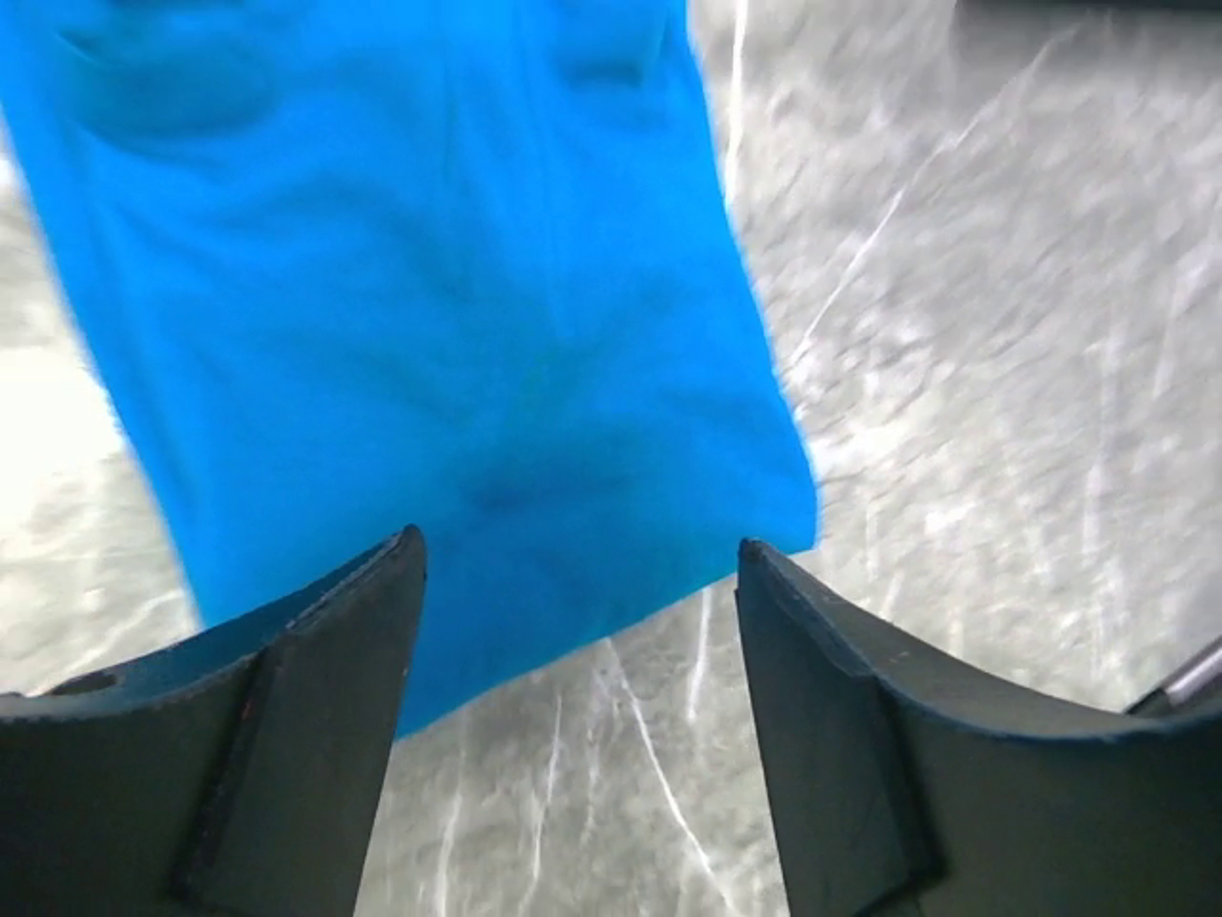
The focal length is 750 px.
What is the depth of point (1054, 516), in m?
0.34
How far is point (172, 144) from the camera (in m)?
0.18
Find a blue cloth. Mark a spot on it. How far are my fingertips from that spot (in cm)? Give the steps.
Where the fingertips would meet: at (578, 552), depth ~ 14.9 cm
Blue cloth: at (401, 266), depth ~ 19.5 cm
Ahead = object depth - fingertip depth = 19.5 - 14.9 = 4.6 cm
Right of the fingertips ~ -4.8 cm
Down from the fingertips ~ -6.9 cm
Total distance = sqrt(ahead**2 + right**2 + down**2) = sqrt(4.6**2 + (-4.8)**2 + (-6.9)**2) = 9.6 cm
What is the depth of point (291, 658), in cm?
9.0
